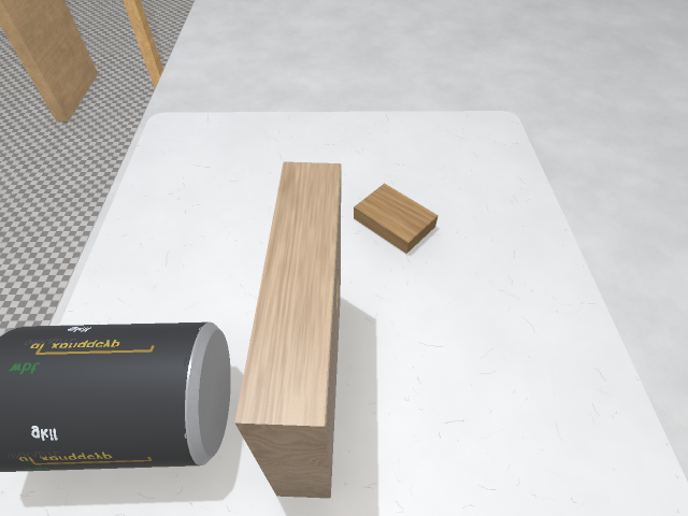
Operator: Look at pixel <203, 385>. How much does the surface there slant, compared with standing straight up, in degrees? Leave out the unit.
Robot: 1
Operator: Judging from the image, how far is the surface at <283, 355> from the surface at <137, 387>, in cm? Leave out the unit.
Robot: 9
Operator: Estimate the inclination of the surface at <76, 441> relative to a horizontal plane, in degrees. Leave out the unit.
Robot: 56
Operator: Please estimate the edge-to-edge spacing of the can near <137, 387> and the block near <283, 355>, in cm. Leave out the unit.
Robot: 3
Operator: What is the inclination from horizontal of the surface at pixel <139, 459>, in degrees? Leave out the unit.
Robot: 80
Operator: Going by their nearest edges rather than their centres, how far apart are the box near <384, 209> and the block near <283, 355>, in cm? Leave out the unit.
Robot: 6
